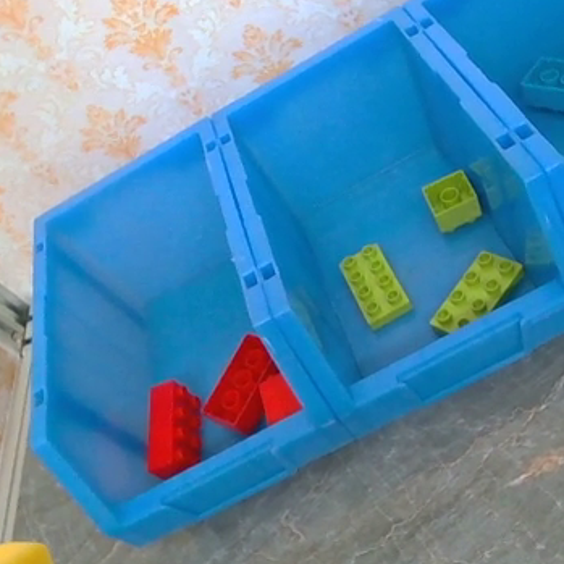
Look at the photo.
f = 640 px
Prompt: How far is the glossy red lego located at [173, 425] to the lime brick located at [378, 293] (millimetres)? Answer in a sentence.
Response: The actual distance between the glossy red lego located at [173, 425] and the lime brick located at [378, 293] is close to 163 millimetres.

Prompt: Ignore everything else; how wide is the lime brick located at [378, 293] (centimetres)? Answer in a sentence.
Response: A grasp on the lime brick located at [378, 293] requires a jaw opening of about 3.0 centimetres.

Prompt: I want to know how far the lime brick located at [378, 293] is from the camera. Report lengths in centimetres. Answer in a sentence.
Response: From the viewpoint of this photo, the lime brick located at [378, 293] is 43.8 centimetres away.

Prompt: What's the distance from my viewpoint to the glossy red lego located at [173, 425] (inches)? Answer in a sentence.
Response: From where the picture was taken, the glossy red lego located at [173, 425] is about 16.4 inches away.

